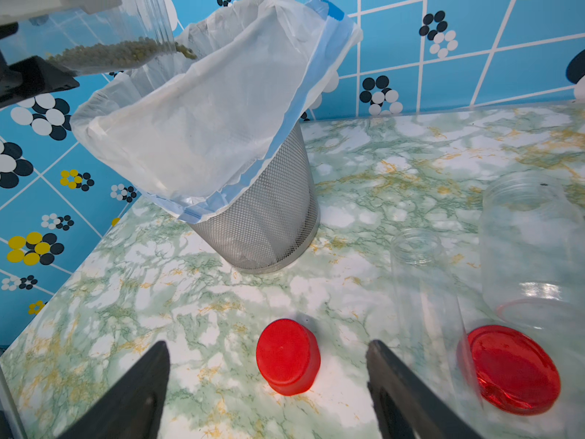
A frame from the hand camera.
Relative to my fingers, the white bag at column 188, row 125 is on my left.
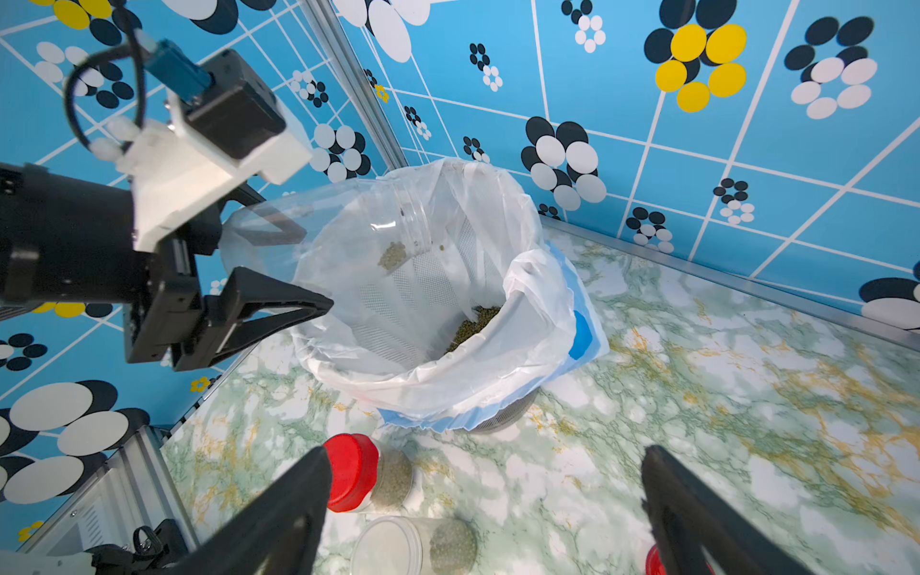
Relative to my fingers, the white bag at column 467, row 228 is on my left.
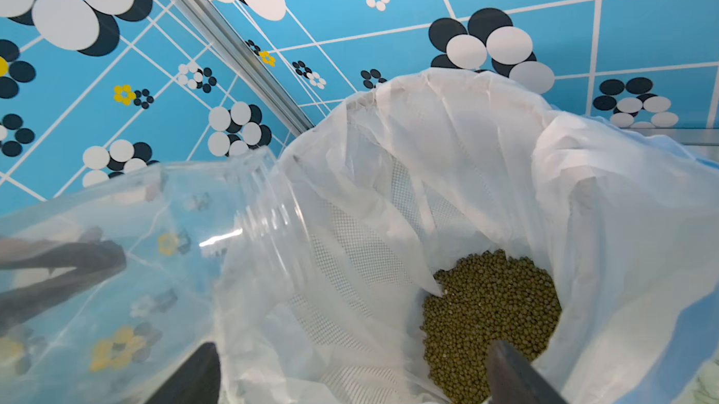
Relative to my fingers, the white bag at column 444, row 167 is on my right.
